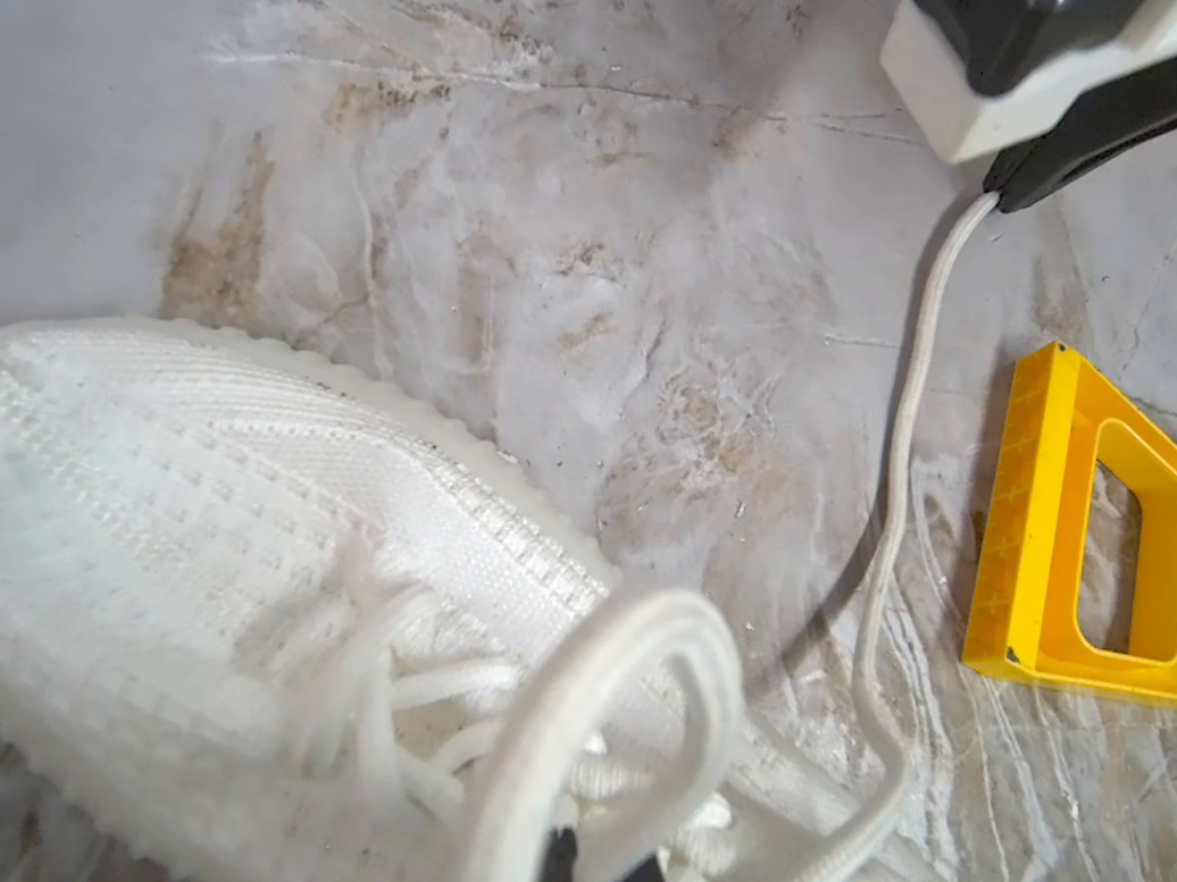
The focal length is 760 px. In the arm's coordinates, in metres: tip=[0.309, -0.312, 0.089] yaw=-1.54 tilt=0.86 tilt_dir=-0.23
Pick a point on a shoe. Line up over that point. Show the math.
Shoe: pixel (274, 615)
Where the gripper would land: (486, 815)
Offset right in the image ≈ -0.044 m
Offset up in the image ≈ 0.032 m
Image right, in the arm's axes = (cos(yaw), sin(yaw)) = (cos(-1.54), sin(-1.54)) = (0.031, -1.000)
Image up, in the arm's axes = (-sin(yaw), cos(yaw)) = (1.000, 0.031)
Move = offset right × image right + offset up × image up = -0.044 × (0.031, -1.000) + 0.032 × (1.000, 0.031) = (0.031, 0.045) m
Goal = tip + move = (0.309, -0.312) + (0.031, 0.045) = (0.340, -0.267) m
Length of the move = √(0.031² + 0.045²) = 0.055 m
Already lined up (within 0.02 m)? 0.055 ≥ 0.02, so no
